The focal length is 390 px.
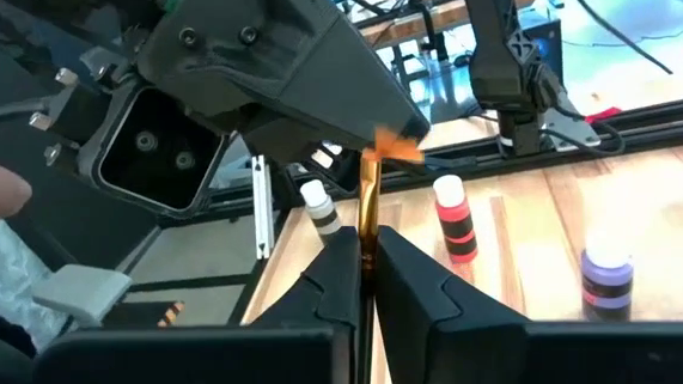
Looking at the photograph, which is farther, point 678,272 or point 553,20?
point 553,20

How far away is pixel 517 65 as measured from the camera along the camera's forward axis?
0.432m

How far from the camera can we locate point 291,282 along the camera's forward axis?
1.638 feet

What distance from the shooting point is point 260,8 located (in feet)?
0.372

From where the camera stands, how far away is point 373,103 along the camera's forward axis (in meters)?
0.093

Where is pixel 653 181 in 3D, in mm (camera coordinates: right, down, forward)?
(348, -12, 433)

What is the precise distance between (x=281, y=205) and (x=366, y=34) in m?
1.038

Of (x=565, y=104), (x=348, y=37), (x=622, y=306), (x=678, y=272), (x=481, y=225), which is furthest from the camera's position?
(x=565, y=104)

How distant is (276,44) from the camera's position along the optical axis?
0.111m

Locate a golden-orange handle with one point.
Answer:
(369, 195)

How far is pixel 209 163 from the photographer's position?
0.166m

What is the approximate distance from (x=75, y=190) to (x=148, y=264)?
1.818 ft

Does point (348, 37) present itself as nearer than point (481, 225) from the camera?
Yes

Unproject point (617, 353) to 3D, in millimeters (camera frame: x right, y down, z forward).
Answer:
(25, 14, 35)

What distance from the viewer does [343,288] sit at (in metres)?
0.070

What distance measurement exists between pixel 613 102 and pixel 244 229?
74.43 inches

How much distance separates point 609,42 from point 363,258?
123.21 inches

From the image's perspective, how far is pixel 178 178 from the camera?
6.26 inches
